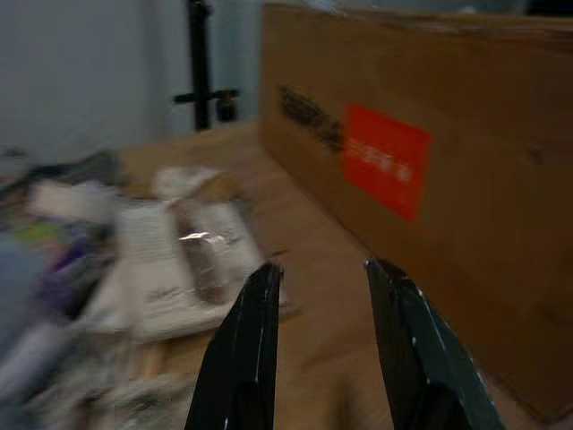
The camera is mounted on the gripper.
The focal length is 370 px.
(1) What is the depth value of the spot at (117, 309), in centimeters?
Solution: Roughly 18.8 cm.
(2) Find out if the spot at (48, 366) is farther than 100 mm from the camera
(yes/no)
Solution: yes
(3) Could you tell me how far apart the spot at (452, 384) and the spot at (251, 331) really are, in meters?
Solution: That's roughly 0.039 m.
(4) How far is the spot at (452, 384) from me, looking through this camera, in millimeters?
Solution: About 63 mm from the camera.
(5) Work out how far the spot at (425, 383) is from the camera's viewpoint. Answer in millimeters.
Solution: Looks like 64 mm.
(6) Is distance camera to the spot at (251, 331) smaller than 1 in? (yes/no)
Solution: no
